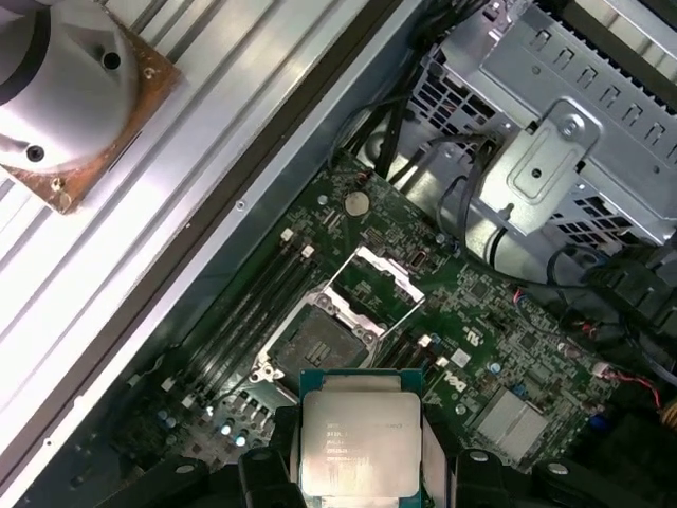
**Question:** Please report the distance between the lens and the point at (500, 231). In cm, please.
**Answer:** Close to 35.0 centimetres.

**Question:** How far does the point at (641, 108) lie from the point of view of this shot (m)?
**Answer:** Roughly 0.265 metres.

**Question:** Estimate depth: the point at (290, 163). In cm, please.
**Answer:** 19.8 centimetres, roughly.

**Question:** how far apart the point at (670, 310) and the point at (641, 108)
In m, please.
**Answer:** I get 0.133 metres.

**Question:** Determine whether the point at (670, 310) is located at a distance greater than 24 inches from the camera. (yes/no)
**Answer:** No.

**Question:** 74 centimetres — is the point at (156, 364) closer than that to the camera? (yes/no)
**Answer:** Yes.

